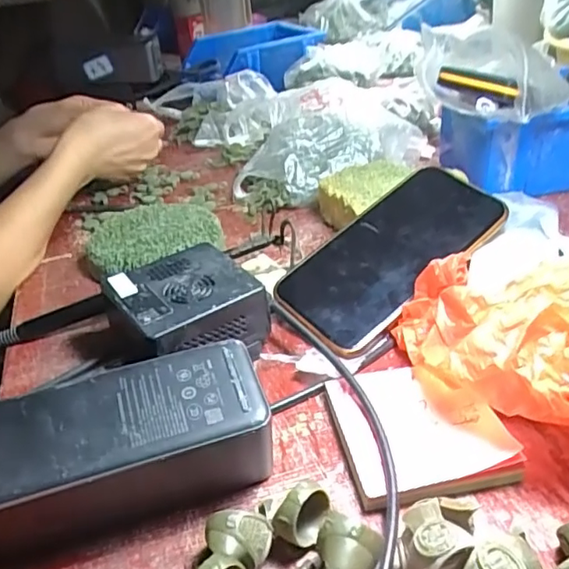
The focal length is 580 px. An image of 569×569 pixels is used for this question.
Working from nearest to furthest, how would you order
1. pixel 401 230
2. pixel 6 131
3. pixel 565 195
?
pixel 401 230
pixel 565 195
pixel 6 131

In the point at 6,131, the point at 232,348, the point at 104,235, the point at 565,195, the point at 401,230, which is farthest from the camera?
the point at 6,131

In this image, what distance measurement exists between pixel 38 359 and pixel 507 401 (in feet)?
0.927

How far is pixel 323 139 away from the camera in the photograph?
54.0 centimetres

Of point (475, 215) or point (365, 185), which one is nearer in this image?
point (475, 215)

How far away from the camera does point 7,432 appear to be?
246mm

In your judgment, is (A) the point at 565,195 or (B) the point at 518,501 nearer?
(B) the point at 518,501

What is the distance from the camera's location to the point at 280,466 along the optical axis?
0.944 feet

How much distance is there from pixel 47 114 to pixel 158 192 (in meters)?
0.191

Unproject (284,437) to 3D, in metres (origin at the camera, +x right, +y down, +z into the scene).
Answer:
(0.000, 0.081, 0.303)

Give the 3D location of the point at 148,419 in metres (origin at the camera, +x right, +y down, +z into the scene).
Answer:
(-0.059, 0.059, 0.249)

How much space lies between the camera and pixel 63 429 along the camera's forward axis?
9.63 inches

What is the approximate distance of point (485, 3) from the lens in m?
0.961

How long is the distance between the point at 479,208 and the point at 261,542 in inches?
10.90

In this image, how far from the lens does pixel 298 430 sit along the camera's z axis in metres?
0.304

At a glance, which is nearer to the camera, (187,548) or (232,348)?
(187,548)

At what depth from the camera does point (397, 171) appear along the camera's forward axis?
0.483 m

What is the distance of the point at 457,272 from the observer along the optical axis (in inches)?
14.03

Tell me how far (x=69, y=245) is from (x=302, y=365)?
26.8 cm

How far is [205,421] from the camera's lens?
0.248 meters

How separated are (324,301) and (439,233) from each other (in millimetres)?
95

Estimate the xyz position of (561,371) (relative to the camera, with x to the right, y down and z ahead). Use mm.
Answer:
(123, 38, 255)

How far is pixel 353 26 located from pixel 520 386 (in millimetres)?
954
